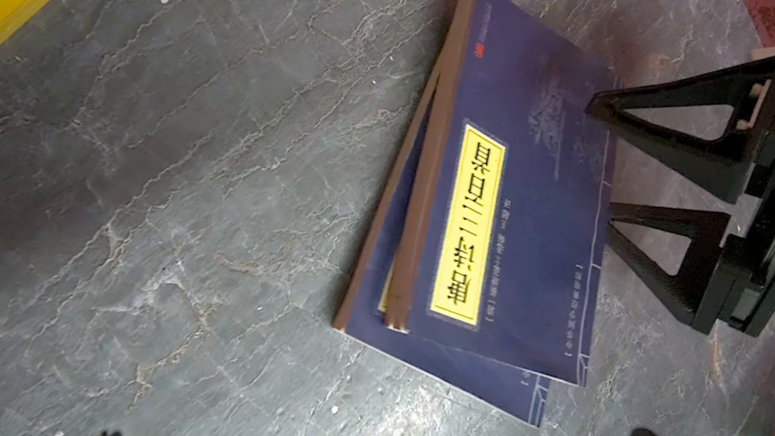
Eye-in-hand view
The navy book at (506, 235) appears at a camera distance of 27 cm.
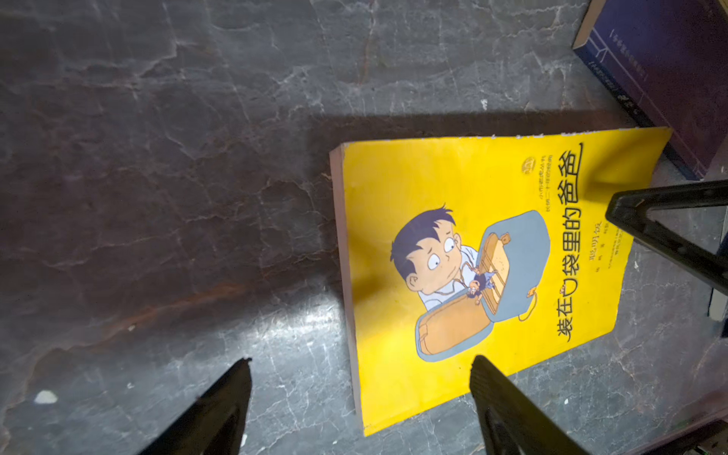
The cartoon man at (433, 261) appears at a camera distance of 13 cm.
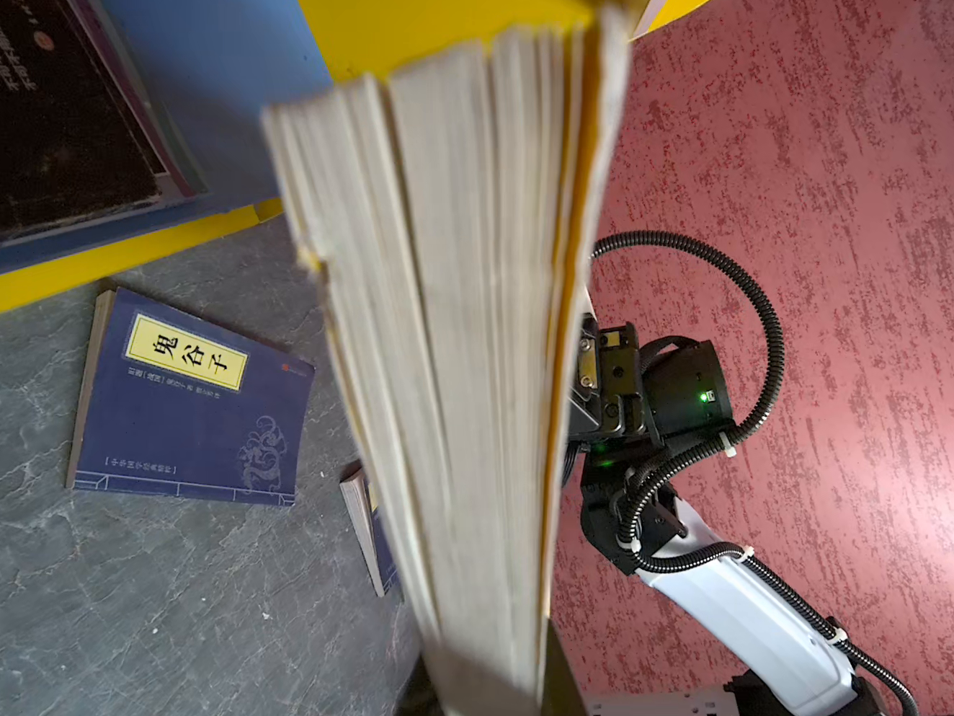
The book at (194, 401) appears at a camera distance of 39 cm.
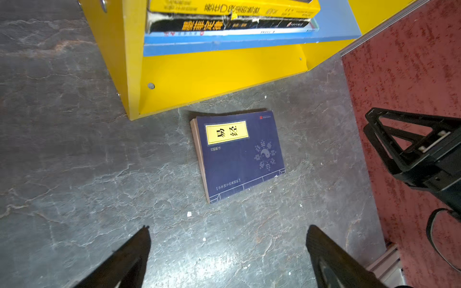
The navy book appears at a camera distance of 31 cm.
